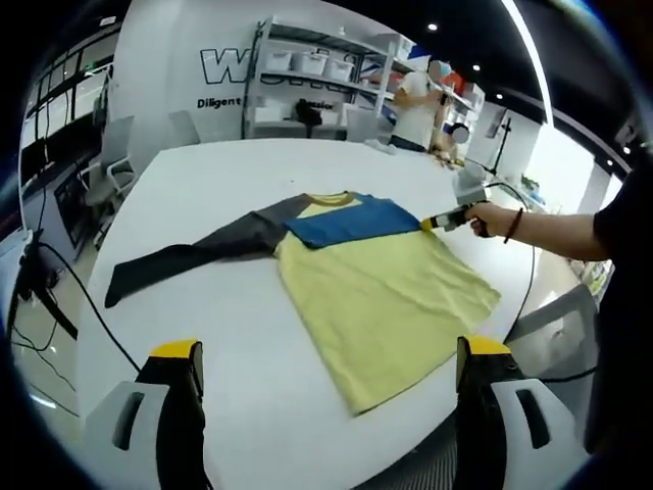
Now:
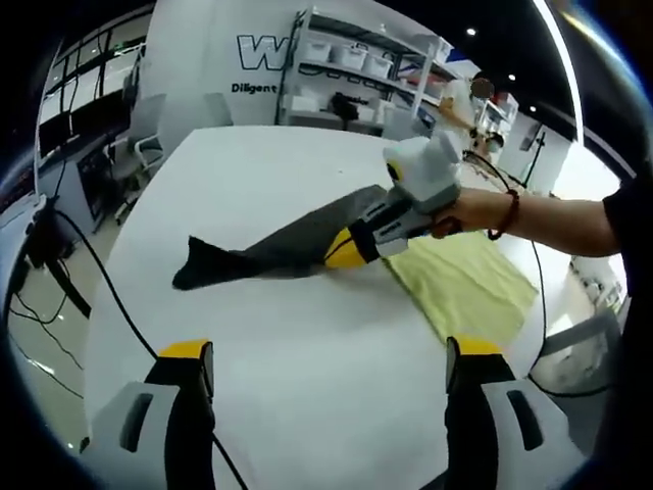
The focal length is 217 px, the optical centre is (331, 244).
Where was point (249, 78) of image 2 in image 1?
[214, 92]
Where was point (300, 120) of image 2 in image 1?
[265, 132]
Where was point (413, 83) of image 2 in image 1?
[375, 82]
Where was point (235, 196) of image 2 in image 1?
[196, 212]
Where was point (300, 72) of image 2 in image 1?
[263, 83]
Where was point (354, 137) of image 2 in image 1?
[314, 143]
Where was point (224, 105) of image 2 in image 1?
[191, 122]
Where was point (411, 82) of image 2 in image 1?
[373, 81]
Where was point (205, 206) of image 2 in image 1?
[171, 224]
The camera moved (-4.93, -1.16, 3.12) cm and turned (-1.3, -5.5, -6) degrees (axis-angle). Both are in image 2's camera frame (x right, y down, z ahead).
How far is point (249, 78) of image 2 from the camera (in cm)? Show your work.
Same point in image 1: (214, 92)
Lens distortion: too large to triangulate
Depth by eye ≈ 176.9 cm
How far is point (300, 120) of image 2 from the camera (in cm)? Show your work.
Same point in image 1: (265, 132)
Lens distortion: too large to triangulate
Depth by eye ≈ 218.7 cm
